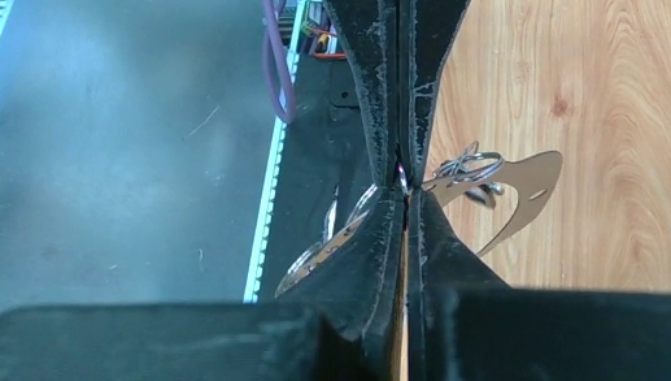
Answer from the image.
which nearer the spot at pixel (488,133) vs the spot at pixel (390,34) = the spot at pixel (390,34)
which nearer the spot at pixel (1,264) vs the spot at pixel (470,57) = the spot at pixel (470,57)
lens-to-spot at pixel (609,228) distance = 40 cm
distance camera to the spot at pixel (410,102) = 12 cm
the spot at pixel (512,92) z-depth = 45 cm
